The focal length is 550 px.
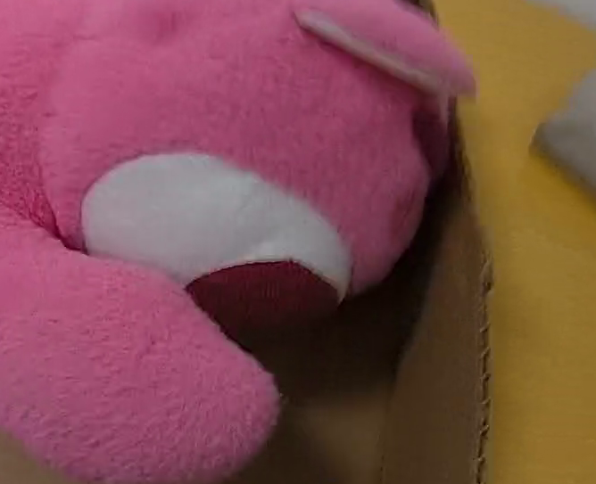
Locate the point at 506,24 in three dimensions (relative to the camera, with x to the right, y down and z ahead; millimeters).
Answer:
(212, -214, 479)

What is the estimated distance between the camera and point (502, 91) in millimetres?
386

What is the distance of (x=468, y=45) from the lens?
1.416ft

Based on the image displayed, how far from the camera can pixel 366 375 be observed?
20.5 cm

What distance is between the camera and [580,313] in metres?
0.251

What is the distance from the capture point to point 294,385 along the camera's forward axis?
0.655 feet

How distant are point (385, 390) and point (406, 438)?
0.116 ft

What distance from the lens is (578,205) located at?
0.306m

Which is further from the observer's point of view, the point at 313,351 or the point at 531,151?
the point at 531,151

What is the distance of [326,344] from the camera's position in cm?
21.3

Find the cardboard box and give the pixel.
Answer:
(429, 472)

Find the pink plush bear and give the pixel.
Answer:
[81, 169]

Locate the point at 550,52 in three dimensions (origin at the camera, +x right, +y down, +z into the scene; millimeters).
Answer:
(241, -181, 449)

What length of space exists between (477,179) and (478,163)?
0.63 inches

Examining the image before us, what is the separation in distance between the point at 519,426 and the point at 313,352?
9.5 centimetres

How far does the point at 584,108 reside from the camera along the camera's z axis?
12.70 inches

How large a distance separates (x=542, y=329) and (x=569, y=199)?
0.107 meters
